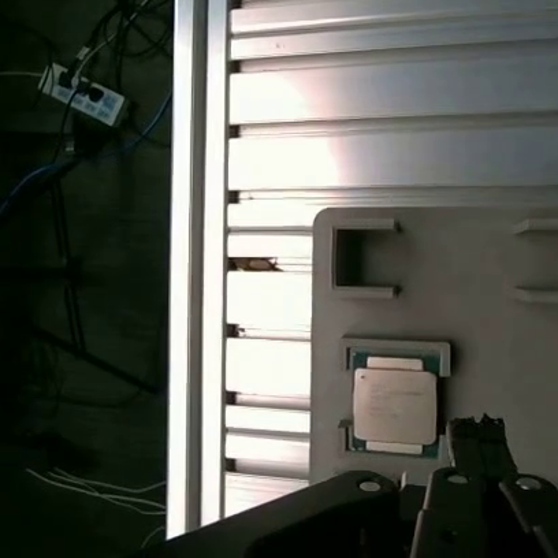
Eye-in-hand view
the on-screen vertical direction for getting the grey fixture tray at x=513, y=287 to the small square silver-lidded cpu is down
From the camera's view, relative to the grey fixture tray at x=513, y=287, the small square silver-lidded cpu is on the left.
